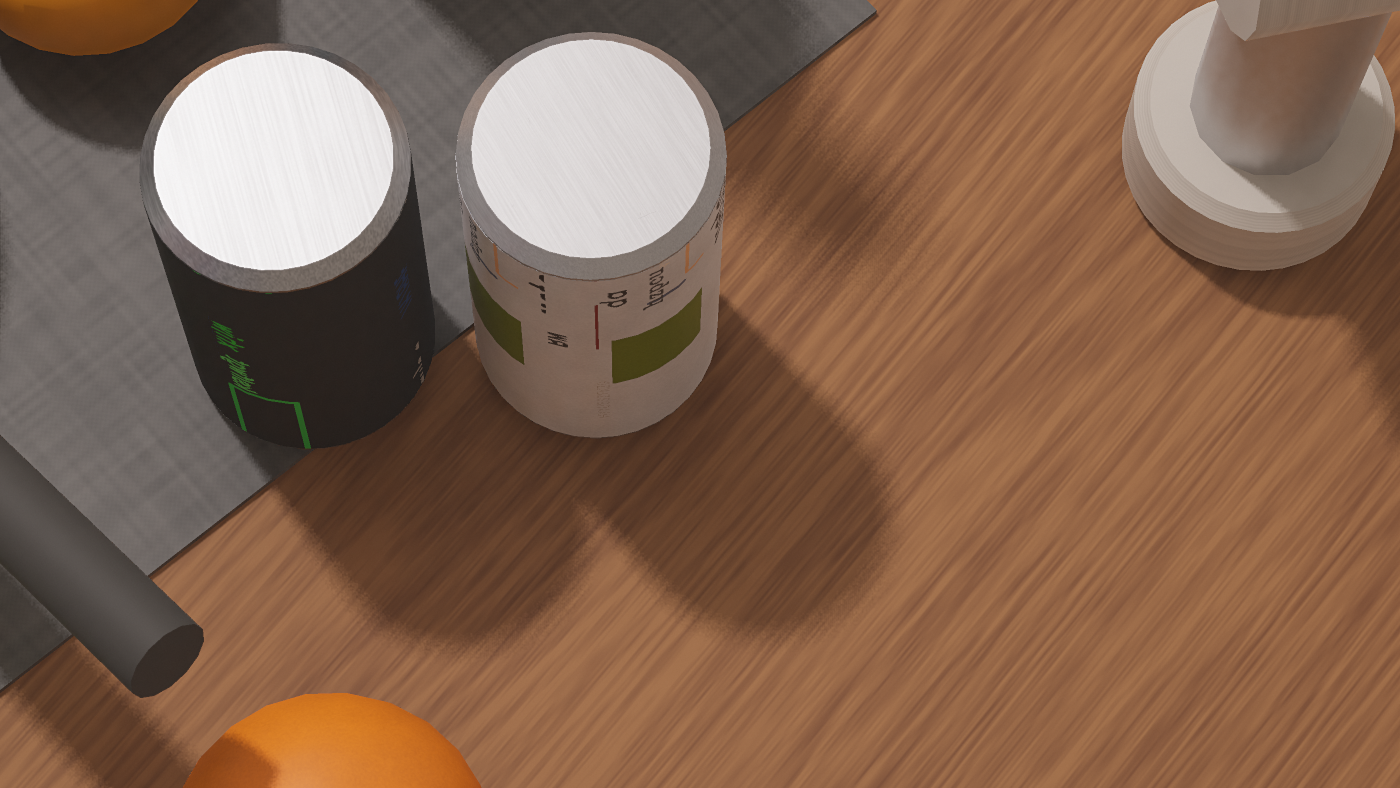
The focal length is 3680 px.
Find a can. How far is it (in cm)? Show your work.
Pixel: (593, 231)
Edges: (465, 248), (722, 222)
Span in pixels = √((722 - 465)² + (248 - 222)²) = 258 px
Physical span ≈ 6.5 cm
Distance = focal length · physical span / span in pixels = 3680 · 6.5 / 258 = 92.7 cm
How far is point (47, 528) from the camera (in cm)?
86.2
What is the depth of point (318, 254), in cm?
88.3
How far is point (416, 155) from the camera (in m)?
1.025
